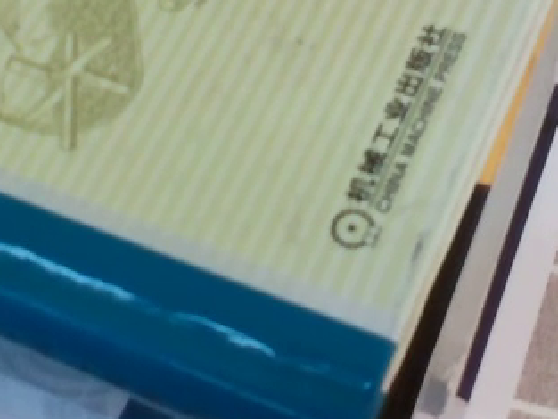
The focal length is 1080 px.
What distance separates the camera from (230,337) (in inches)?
6.10

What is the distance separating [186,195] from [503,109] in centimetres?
5.3

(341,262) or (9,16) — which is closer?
(341,262)

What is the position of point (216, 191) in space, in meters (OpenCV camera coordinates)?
(-0.010, -0.003, 0.165)

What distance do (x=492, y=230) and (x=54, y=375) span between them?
0.279 ft

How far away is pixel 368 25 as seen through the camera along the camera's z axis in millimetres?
179

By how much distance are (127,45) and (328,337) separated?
0.205 feet

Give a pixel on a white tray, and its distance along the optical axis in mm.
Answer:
(498, 410), 226 mm

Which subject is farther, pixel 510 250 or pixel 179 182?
pixel 510 250

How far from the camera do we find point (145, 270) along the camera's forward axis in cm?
16.1

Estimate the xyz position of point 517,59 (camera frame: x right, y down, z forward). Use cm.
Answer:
(3.8, -2.4, 17.5)

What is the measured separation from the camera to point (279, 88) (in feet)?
0.571

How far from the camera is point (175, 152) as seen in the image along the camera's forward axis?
169 millimetres

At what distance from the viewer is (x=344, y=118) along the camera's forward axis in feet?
0.558

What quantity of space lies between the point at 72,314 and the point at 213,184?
29 mm

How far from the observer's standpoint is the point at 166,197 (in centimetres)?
16.6

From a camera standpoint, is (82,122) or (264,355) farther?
(82,122)

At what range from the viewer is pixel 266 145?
169 millimetres
